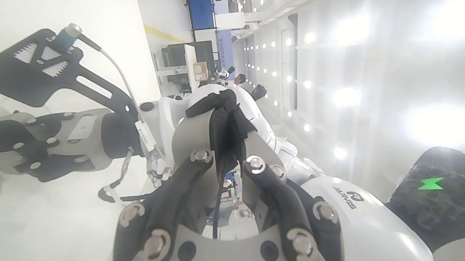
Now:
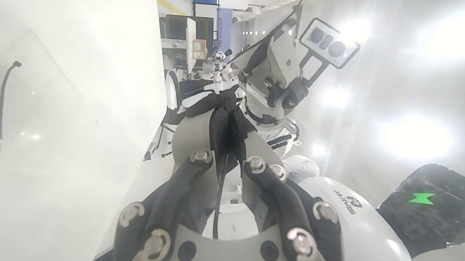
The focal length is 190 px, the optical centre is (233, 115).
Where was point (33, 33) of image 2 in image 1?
hidden
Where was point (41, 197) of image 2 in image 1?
[41, 217]
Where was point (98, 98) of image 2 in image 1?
hidden
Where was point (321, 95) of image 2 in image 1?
[332, 96]
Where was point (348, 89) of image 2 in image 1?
[358, 86]
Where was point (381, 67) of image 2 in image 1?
[388, 58]
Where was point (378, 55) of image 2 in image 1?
[382, 48]
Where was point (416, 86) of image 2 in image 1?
[430, 72]
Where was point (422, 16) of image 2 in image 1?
[420, 2]
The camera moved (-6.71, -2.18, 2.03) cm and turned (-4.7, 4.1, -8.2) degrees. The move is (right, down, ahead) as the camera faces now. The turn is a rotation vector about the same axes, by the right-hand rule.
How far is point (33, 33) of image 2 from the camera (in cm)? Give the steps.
Same point in image 1: hidden, so can't triangulate
Depth by eye ~ 22.1 cm
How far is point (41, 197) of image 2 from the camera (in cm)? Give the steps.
Same point in image 1: (41, 217)
Lens distortion: small
Corrected for the turn = (41, 217) rotated by (4.7, -4.1, 8.2) degrees = (7, 175)
Parallax in x = 7 - 41 = -34 px
Pixels from centre = 7 - 233 = -226 px
Depth = (focal length * move right - pixels from centre * move ahead) / parallax = (190 * (-6.71) - (-226) * 2.03) / (-34) = (-1274.9 - (-458.78)) / (-34) = -816.12 / (-34) = 24.0 cm
